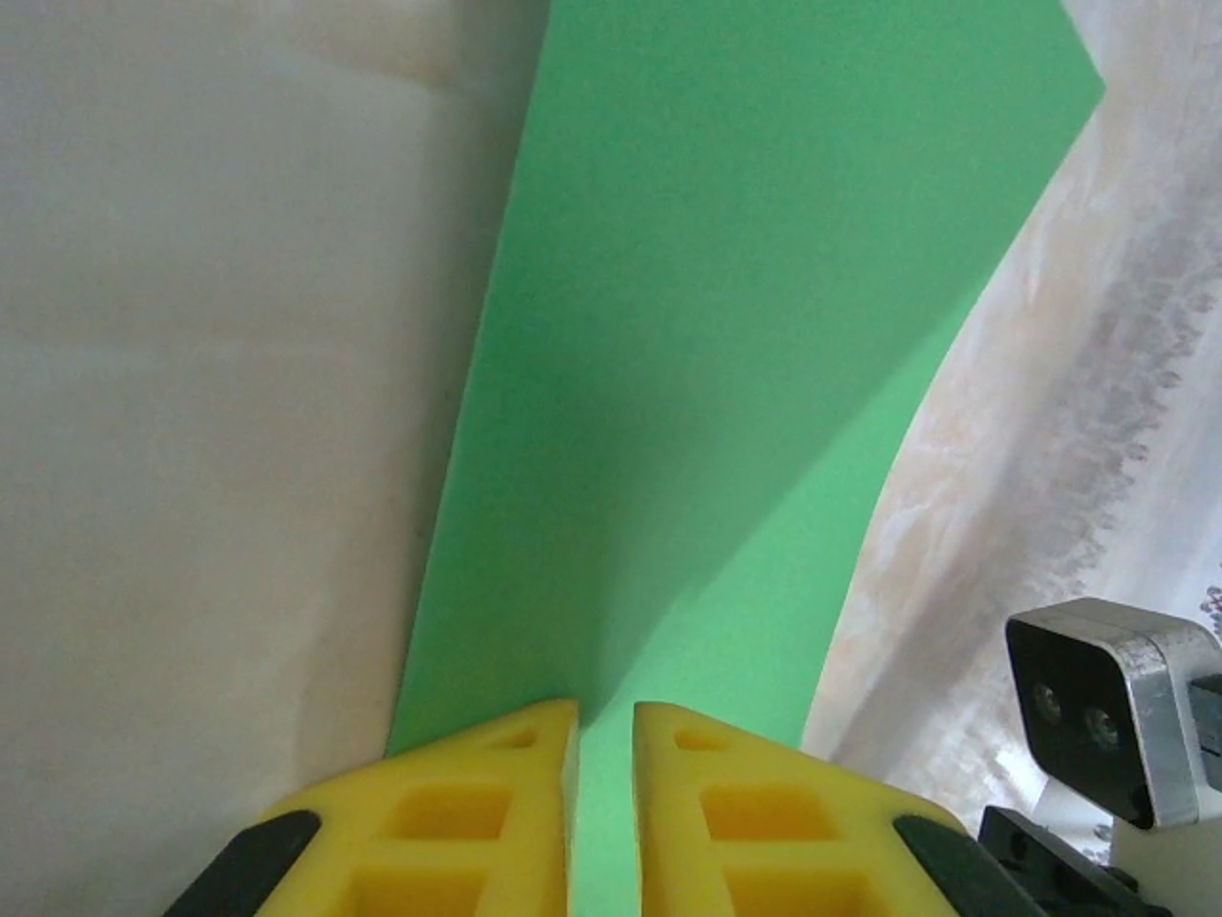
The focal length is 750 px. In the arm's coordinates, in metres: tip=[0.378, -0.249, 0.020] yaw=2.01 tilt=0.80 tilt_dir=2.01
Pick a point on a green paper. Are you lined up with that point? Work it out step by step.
Green paper: pixel (770, 201)
Spot straight below the gripper: (592, 729)
Gap right in the picture ≈ 0.027 m
Gap up in the picture ≈ 0.061 m
Picture right, in the arm's axes = (cos(yaw), sin(yaw)) = (cos(2.01), sin(2.01)) = (-0.425, 0.905)
Picture up, in the arm's axes = (-sin(yaw), cos(yaw)) = (-0.905, -0.425)
Move = gap right · picture right + gap up · picture up = 0.027 · (-0.425, 0.905) + 0.061 · (-0.905, -0.425) = (-0.067, -0.001) m
Goal = tip + move = (0.378, -0.249) + (-0.067, -0.001) = (0.311, -0.250) m
Distance to move = √((-0.067)² + (-0.001)²) = 0.067 m
Lined up (within 0.02 m)? 0.067 ≥ 0.02, so no
